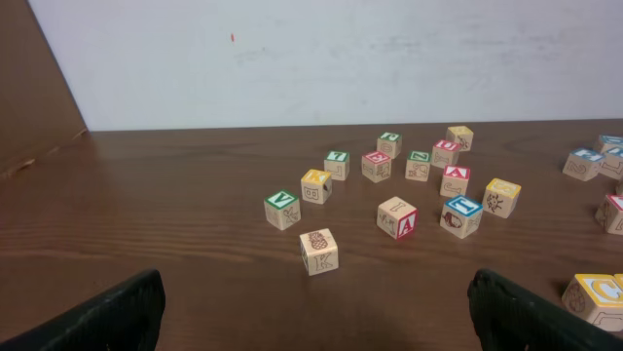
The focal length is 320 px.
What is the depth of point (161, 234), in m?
0.371
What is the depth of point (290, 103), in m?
0.609
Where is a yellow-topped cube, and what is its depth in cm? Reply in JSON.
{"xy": [594, 293], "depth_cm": 23.8}
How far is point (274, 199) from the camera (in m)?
0.367
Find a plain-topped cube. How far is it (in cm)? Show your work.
Position in the image: (318, 250)
Edge pixels: (314, 231), (324, 272)
Span in pixels = sqrt((324 - 314)^2 + (272 - 231)^2) = 42 px
True span: about 4.0 cm
Depth = focal length * true span / span in pixels = 320 * 4.0 / 42 = 30.5 cm
